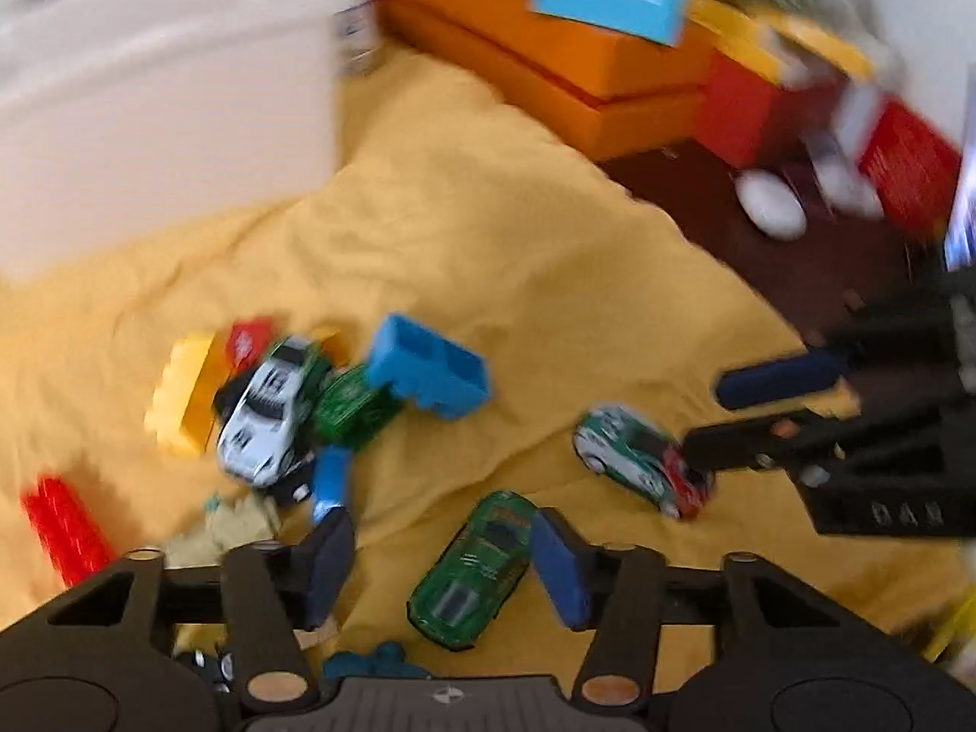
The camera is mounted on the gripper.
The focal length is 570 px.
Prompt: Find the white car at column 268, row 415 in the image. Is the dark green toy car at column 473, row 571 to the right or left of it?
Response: right

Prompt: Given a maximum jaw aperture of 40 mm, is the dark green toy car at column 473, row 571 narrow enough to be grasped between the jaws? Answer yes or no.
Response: yes

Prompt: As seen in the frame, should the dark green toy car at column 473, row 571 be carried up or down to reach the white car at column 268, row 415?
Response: up

